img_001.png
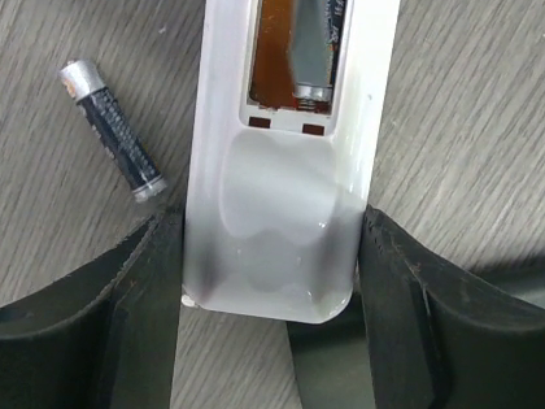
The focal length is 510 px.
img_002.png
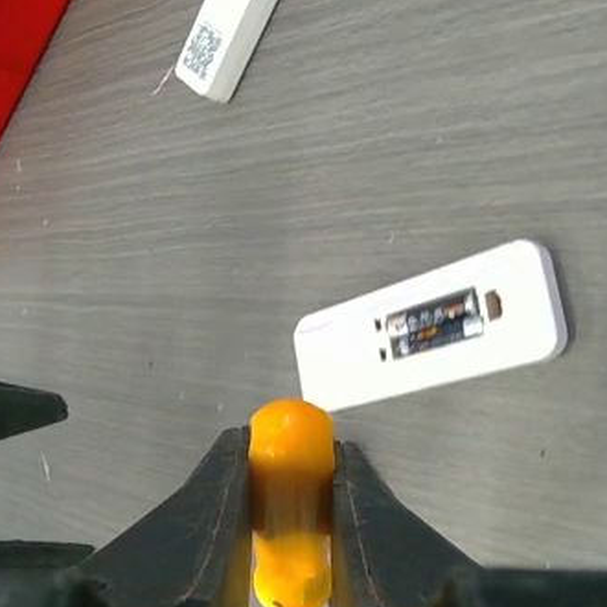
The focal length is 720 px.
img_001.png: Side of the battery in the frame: left.
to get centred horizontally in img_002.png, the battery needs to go left.
